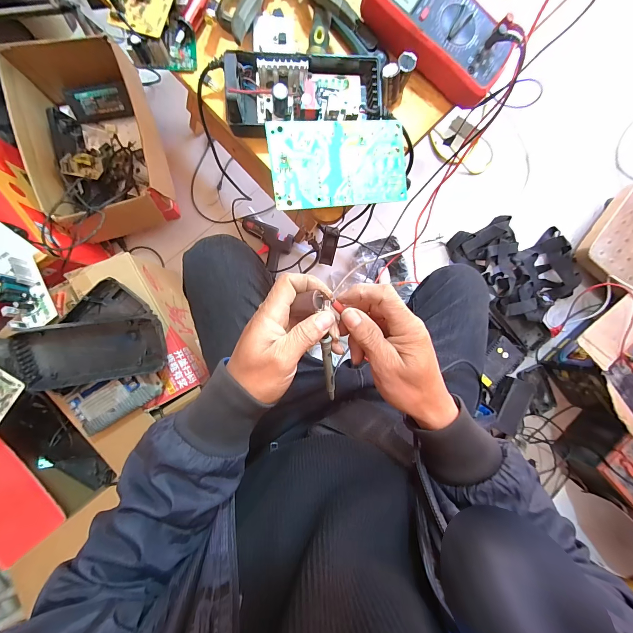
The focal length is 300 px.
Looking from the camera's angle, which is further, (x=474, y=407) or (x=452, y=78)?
(x=474, y=407)

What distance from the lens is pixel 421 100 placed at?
38.6 centimetres

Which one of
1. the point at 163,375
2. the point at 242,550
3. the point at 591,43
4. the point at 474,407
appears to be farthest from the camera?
the point at 591,43

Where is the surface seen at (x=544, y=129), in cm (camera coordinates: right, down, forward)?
(82.6, -67.4, 107.2)

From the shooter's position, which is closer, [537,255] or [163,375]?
[163,375]

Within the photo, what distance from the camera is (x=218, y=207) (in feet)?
2.965

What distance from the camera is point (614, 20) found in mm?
1128

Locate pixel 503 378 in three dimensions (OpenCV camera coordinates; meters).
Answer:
(0.582, 0.194, 0.925)

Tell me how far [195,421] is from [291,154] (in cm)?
28.9

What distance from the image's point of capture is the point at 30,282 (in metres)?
0.563

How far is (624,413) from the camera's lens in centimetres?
75.1

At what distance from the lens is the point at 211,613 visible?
20.6 cm

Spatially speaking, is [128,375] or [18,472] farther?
[18,472]

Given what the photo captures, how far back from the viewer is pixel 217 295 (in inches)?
16.89

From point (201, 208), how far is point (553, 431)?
4.426ft

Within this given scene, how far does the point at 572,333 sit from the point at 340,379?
968 mm

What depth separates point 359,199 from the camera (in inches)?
13.57

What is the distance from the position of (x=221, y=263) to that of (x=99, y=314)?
32.5 centimetres

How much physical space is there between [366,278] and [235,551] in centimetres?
74.9

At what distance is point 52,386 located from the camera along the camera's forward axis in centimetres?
51.2

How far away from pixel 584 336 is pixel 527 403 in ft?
0.804

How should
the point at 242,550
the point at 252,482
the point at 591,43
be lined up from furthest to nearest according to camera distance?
the point at 591,43 > the point at 252,482 > the point at 242,550

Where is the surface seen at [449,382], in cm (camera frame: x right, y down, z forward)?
(23.0, 11.5, 51.3)
